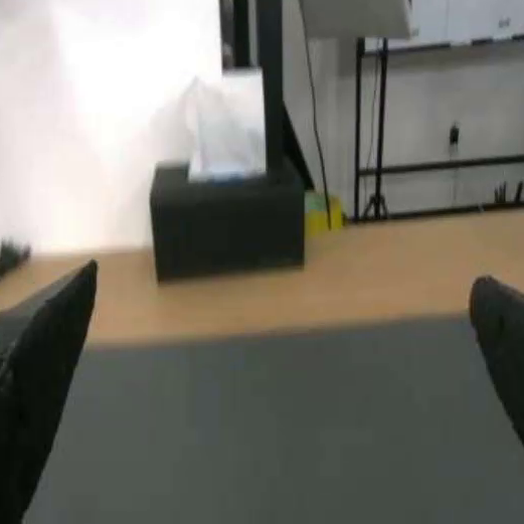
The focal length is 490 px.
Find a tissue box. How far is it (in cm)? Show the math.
Location: (242, 224)
Endpoints: (152, 223), (302, 216)
Size in the image = √((302 − 152)² + (223 − 216)²) = 150 px
Actual size ≈ 19.6 cm
Distance from the camera = focal length × actual size ÷ size in the image = 490 × 19.6 ÷ 150 = 64.0 cm
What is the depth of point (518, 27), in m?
2.651
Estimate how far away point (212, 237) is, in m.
0.643
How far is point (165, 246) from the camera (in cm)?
64.1
